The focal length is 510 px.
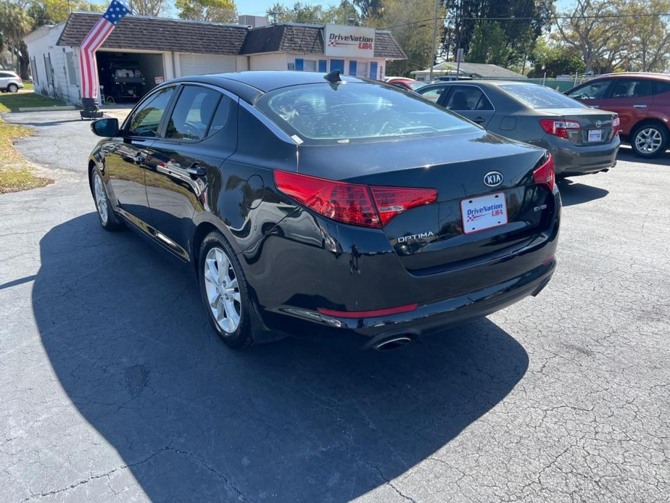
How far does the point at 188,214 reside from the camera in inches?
138

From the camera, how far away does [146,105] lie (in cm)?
466

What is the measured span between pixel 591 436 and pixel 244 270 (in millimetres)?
2004

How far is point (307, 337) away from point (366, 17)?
72.8 m

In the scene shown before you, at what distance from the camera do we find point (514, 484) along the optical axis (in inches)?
88.0

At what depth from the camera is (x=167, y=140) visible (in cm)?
392

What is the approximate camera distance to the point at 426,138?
2.98 meters

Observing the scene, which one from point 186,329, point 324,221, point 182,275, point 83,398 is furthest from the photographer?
point 182,275

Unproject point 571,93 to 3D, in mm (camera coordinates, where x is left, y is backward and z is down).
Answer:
(-5662, -12148, -3780)

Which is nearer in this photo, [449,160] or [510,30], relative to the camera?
[449,160]

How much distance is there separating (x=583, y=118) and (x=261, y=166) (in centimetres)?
574

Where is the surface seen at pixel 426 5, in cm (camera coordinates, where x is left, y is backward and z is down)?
(-962, -5344, -2589)

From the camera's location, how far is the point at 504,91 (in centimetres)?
756

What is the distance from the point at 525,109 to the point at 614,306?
13.5 ft

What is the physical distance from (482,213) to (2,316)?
351 cm

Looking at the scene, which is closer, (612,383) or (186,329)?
(612,383)

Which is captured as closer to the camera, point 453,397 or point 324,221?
point 324,221

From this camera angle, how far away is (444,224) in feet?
8.37

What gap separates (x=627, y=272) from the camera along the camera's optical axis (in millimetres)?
4574

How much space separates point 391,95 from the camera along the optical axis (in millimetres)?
3760

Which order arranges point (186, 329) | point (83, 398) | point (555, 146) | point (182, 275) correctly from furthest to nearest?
point (555, 146), point (182, 275), point (186, 329), point (83, 398)

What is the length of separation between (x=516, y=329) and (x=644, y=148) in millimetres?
9681

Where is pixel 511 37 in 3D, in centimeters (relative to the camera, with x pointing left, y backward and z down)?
(-1999, -5762, -2432)
